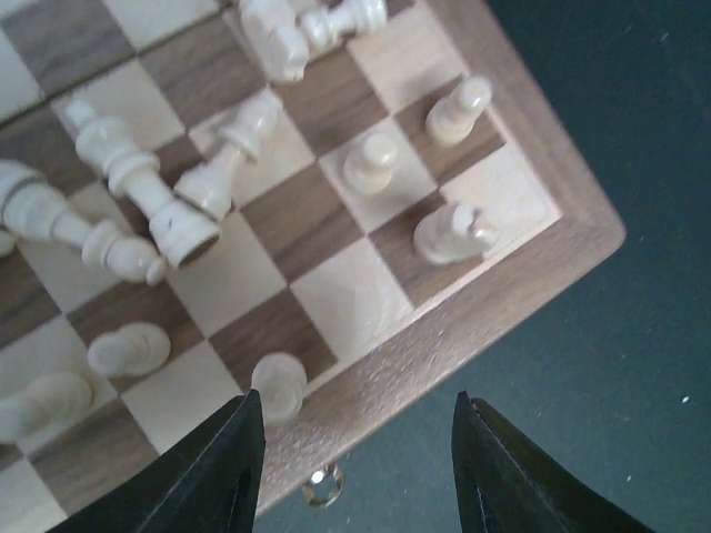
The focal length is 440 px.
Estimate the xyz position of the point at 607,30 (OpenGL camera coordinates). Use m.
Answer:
(0.112, 0.107, -0.192)

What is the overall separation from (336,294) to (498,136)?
0.265 feet

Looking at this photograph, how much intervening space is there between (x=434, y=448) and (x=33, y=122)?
0.177 metres

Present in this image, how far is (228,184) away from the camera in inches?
5.05

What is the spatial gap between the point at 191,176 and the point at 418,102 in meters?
0.080

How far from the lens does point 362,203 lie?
5.77 inches

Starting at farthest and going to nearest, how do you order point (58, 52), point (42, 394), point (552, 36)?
1. point (552, 36)
2. point (58, 52)
3. point (42, 394)

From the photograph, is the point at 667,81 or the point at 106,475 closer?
the point at 106,475

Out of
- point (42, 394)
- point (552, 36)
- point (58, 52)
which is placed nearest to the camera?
point (42, 394)

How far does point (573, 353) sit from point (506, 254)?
6.1 cm

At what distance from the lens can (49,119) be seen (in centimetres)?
13.3

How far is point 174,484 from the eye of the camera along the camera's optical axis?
0.057 meters

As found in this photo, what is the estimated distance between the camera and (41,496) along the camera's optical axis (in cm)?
12.7

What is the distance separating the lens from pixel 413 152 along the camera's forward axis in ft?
0.492

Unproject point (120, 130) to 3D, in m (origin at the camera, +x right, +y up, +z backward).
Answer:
(-0.068, 0.040, -0.124)

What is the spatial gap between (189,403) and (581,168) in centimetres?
15.8

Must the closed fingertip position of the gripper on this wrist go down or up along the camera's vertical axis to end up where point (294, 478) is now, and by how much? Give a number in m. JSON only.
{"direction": "down", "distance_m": 0.034}

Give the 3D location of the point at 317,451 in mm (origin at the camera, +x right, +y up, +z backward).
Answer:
(-13, -59, -140)

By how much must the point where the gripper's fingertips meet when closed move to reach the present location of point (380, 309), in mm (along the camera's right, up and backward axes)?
(7, 20, -50)

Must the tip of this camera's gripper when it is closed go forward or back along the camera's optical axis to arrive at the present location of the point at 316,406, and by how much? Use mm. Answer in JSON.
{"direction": "forward", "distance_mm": 45}

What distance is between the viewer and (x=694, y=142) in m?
0.195

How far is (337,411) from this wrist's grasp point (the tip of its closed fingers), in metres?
0.048

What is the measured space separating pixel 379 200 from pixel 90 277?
9.4 centimetres

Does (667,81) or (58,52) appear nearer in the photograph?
(58,52)

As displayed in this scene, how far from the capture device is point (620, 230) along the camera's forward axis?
0.160 meters

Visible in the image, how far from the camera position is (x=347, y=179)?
14.4 centimetres

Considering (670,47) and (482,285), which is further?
(670,47)
